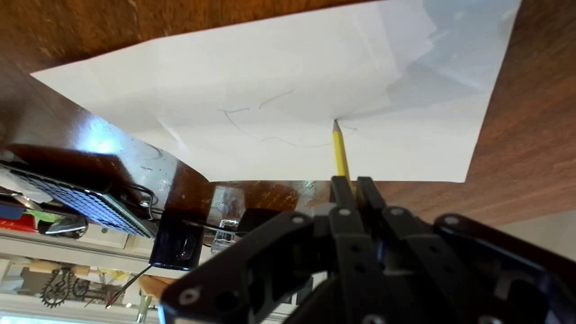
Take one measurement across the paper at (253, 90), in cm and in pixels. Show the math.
Physical span: about 28.9 cm
Edges: (56, 90), (492, 90)
Apparent span = 492 - 56 = 436 px
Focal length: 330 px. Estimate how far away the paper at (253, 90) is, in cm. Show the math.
Distance from the camera = focal length * physical span / apparent span = 330 * 28.9 / 436 = 21.9 cm
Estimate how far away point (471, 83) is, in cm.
17.9
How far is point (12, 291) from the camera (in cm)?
181.8
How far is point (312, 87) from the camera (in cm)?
20.1
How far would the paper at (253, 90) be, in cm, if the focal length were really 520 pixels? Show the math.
Distance from the camera = focal length * physical span / apparent span = 520 * 28.9 / 436 = 34.5 cm
